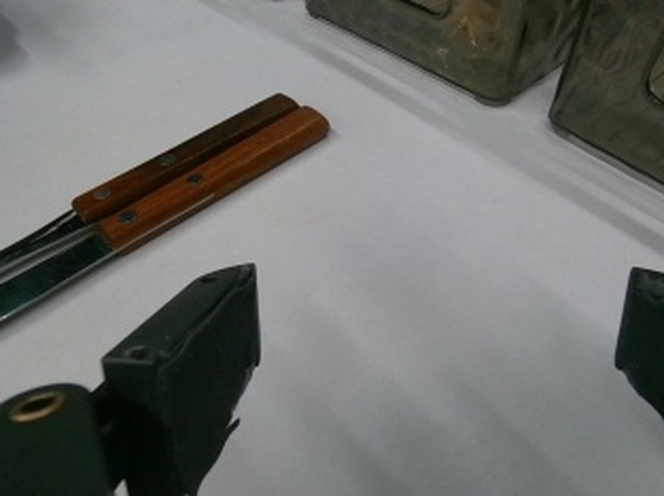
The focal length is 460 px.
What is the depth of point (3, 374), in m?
0.136
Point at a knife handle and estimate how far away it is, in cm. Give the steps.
Position in the image: (109, 196)
Edges: (79, 213), (293, 102)
Apparent span = √((293 - 79)² + (213 - 102)²) = 241 px
Physical span ≈ 9.5 cm
Depth = focal length × physical span / apparent span = 460 × 9.5 / 241 = 18.1 cm
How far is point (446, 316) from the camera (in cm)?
14.8
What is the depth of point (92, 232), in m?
0.162
